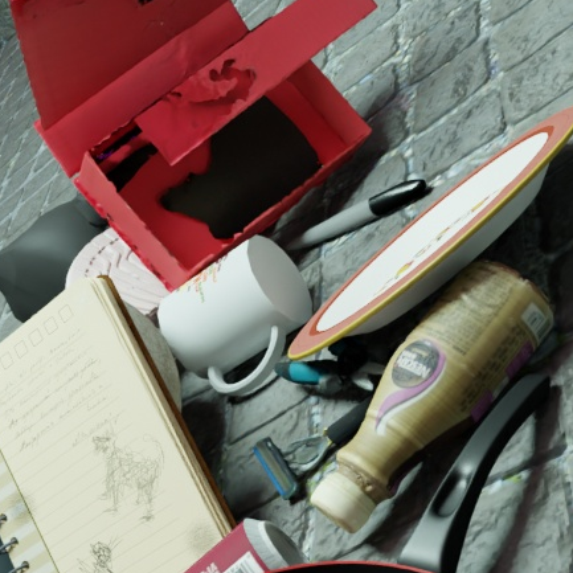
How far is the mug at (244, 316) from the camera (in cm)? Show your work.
Opposite edges: (180, 364), (303, 278)
True size ~ 11.2 cm
Size in pixels = sqrt((303 - 180)**2 + (364 - 278)**2) = 150 px
Focal length ~ 1210 px
Distance from the camera = focal length * true size / size in pixels = 1210 * 11.2 / 150 = 90.3 cm
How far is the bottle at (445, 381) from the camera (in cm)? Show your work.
Opposite edges: (529, 279), (330, 520)
True size ~ 17.4 cm
Size in pixels = sqrt((529 - 330)**2 + (520 - 279)**2) = 313 px
Distance from the camera = focal length * true size / size in pixels = 1210 * 17.4 / 313 = 67.3 cm
